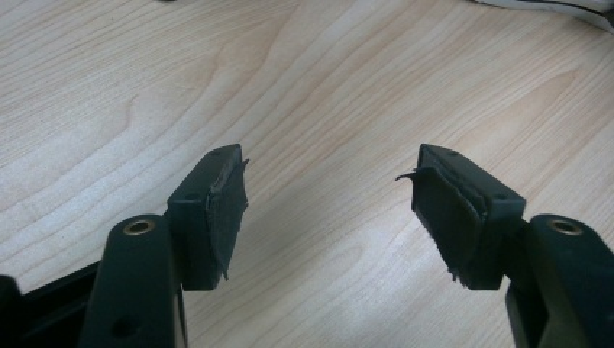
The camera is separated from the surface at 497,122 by 7 inches.
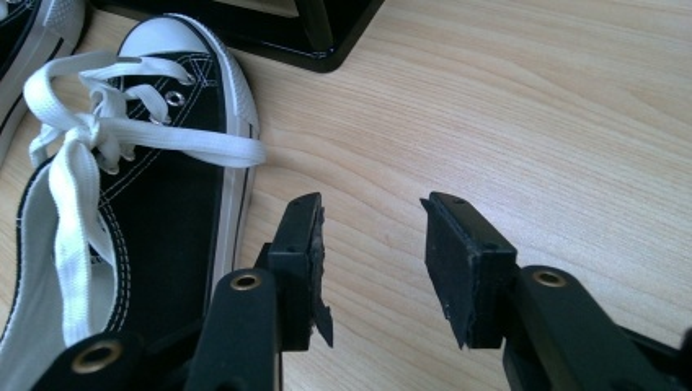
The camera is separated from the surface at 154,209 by 6 inches.
